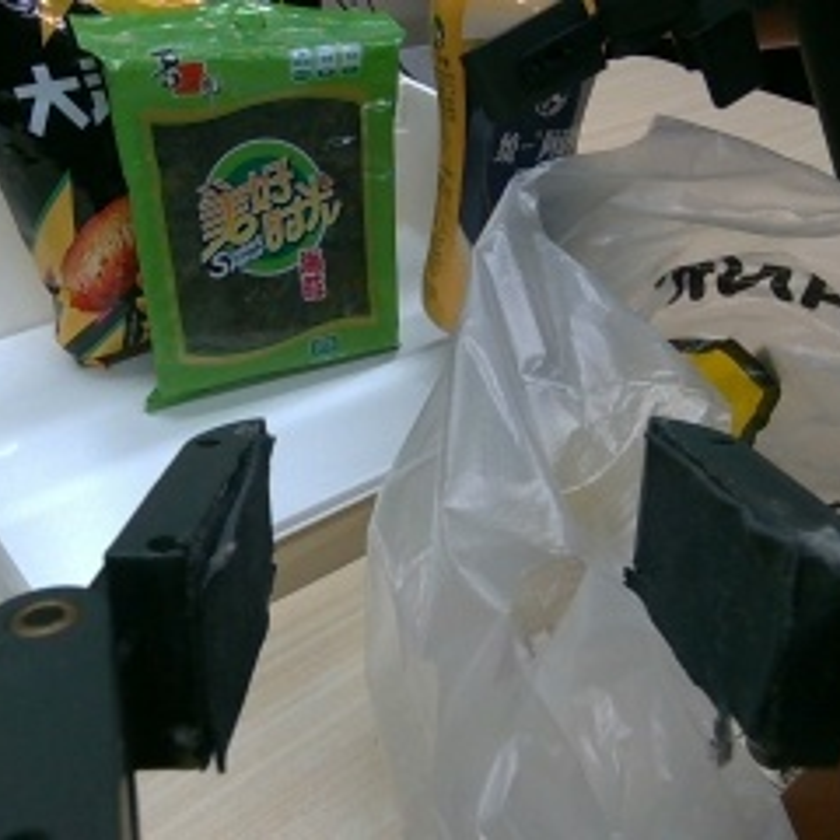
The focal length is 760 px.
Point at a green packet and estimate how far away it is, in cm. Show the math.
Location: (250, 201)
Opposite edges: (135, 212), (393, 161)
Apparent size = √((393 - 135)² + (212 - 161)²) = 263 px
Actual size ≈ 10.0 cm
Depth = focal length × actual size / apparent size = 760 × 10.0 / 263 = 28.9 cm
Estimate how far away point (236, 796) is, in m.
0.20
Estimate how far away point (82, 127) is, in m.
0.27
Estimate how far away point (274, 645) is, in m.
0.24
